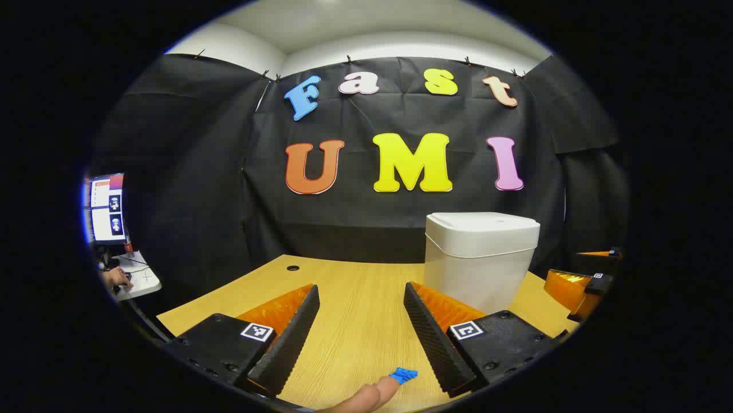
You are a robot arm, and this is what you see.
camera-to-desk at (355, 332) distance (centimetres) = 30.0
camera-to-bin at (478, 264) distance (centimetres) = 22.5
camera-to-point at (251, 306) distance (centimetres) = 34.3
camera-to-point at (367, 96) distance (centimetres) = 73.0
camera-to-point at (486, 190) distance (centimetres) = 69.4
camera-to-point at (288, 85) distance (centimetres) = 80.3
